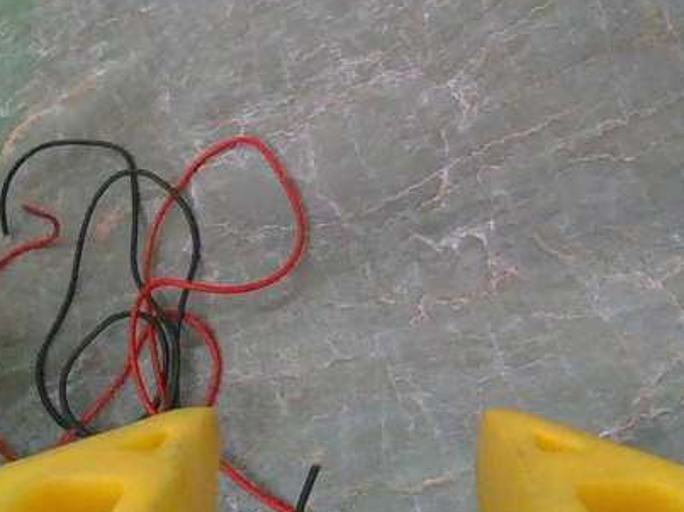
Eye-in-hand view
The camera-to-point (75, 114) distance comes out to 405 mm.
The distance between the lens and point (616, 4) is 276 mm.
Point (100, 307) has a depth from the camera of 357 mm.
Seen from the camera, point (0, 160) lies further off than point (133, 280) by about 72 mm.
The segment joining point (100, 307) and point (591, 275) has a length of 246 mm.
